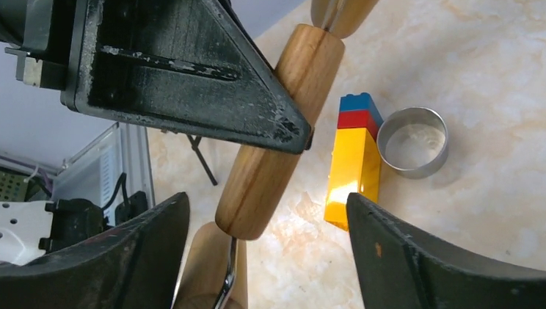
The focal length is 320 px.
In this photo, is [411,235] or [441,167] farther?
[441,167]

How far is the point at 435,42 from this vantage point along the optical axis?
38.0 cm

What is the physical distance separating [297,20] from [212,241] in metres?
0.47

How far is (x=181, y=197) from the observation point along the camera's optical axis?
0.13 m

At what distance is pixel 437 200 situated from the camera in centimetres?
31.6

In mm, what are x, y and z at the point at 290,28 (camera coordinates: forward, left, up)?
(520, -30, 207)

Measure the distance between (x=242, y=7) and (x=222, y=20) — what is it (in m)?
0.49

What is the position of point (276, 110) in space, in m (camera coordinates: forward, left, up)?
(0.114, -0.001, 0.016)

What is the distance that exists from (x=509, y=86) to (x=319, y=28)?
30.3 cm

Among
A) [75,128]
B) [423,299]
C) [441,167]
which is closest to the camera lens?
[423,299]

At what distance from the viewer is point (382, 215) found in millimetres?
108

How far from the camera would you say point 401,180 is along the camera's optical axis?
1.121 feet

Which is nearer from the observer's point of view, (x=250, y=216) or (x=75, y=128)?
(x=250, y=216)

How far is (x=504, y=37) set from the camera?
34.0 cm

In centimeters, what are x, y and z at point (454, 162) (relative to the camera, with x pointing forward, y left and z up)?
(32.1, -18.6, -0.8)

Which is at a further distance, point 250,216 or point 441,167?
point 441,167

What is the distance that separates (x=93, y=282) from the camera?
6.9 cm

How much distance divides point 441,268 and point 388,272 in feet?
0.10

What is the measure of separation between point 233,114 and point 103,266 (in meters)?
0.06

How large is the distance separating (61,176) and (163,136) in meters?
0.32

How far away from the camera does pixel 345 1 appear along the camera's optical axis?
0.362 feet

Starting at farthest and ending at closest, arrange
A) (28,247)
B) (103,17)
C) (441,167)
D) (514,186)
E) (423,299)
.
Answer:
(28,247)
(441,167)
(514,186)
(103,17)
(423,299)

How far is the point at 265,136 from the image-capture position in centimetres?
11.5
